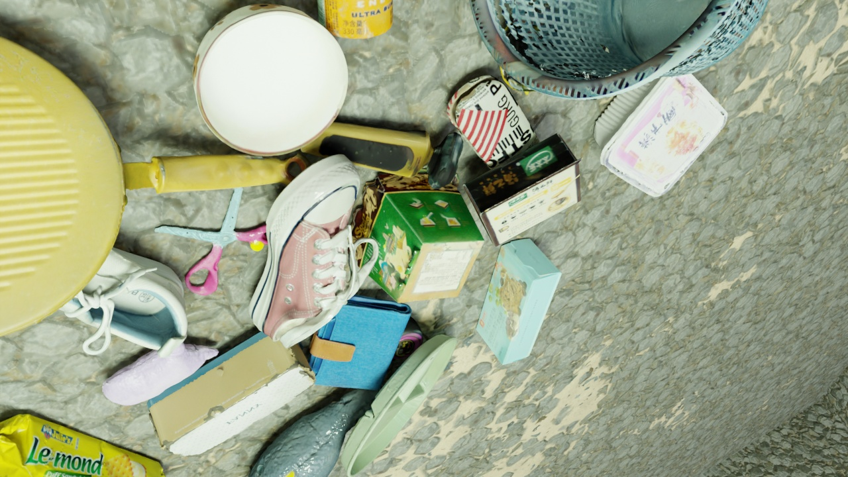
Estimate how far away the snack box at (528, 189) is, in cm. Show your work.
Opposite edges: (474, 219), (579, 161)
Actual span ≈ 12.8 cm
Span in the image = sqrt((579 - 474)^2 + (219 - 161)^2) = 120 px
Focal length ≈ 610 px
Depth = focal length * actual span / span in the image = 610 * 12.8 / 120 = 65.1 cm
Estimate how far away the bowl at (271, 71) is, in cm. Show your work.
Opposite edges: (193, 79), (348, 80)
Actual span ≈ 11.8 cm
Span in the image = sqrt((348 - 193)^2 + (80 - 79)^2) = 155 px
Depth = focal length * actual span / span in the image = 610 * 11.8 / 155 = 46.4 cm
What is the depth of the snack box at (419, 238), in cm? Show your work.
Opposite edges: (355, 237), (482, 237)
Actual span ≈ 13.3 cm
Span in the image = 482 - 355 = 127 px
Depth = focal length * actual span / span in the image = 610 * 13.3 / 127 = 63.9 cm
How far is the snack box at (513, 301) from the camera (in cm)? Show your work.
Opposite edges: (537, 246), (499, 361)
Actual span ≈ 16.9 cm
Span in the image = sqrt((537 - 499)^2 + (361 - 246)^2) = 121 px
Depth = focal length * actual span / span in the image = 610 * 16.9 / 121 = 85.2 cm
